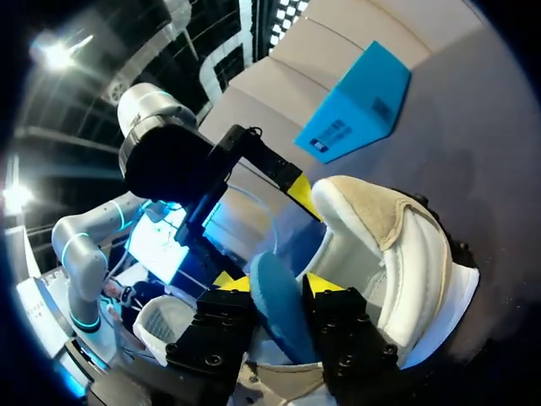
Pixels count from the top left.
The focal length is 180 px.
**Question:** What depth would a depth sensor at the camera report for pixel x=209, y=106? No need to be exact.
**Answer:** About 4.9 m.

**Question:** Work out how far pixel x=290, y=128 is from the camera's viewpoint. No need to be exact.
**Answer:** Looks like 1.7 m.

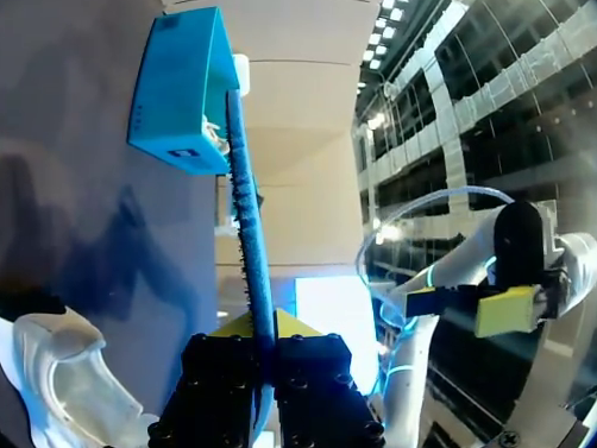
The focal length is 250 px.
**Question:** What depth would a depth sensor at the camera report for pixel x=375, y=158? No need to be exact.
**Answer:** About 7.3 m.

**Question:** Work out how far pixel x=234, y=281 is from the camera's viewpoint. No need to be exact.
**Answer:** Looks like 2.2 m.

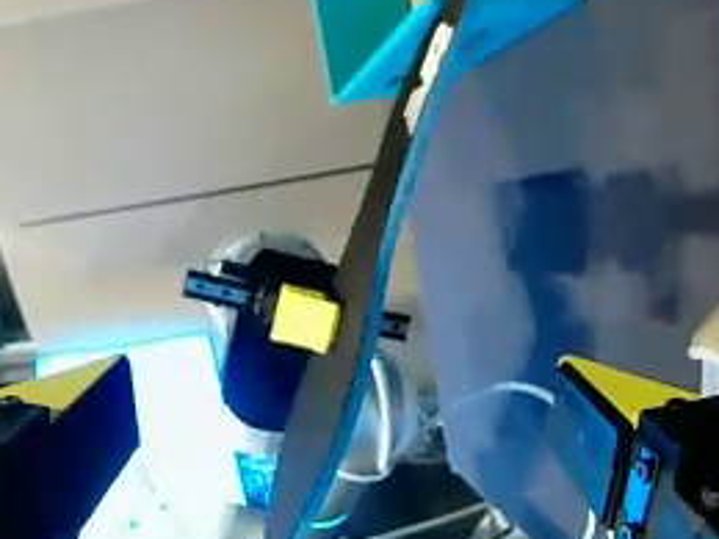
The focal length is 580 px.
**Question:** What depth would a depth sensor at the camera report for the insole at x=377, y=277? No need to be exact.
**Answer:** About 0.2 m.

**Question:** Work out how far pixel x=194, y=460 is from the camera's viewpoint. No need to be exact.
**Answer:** Looks like 1.8 m.

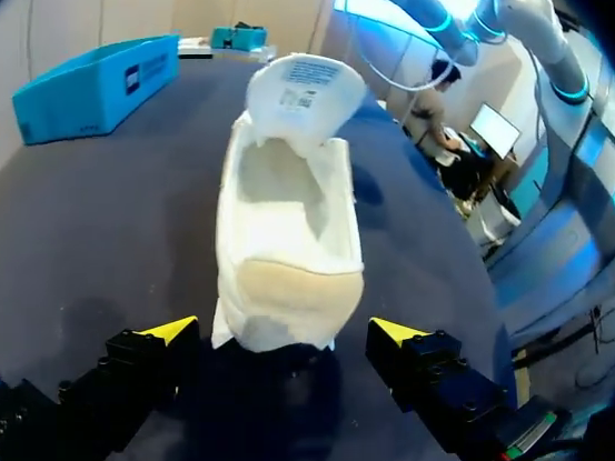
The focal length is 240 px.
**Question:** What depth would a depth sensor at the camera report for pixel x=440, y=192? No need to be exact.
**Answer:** About 0.4 m.

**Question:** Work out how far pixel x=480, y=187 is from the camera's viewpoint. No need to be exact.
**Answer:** Looks like 2.0 m.

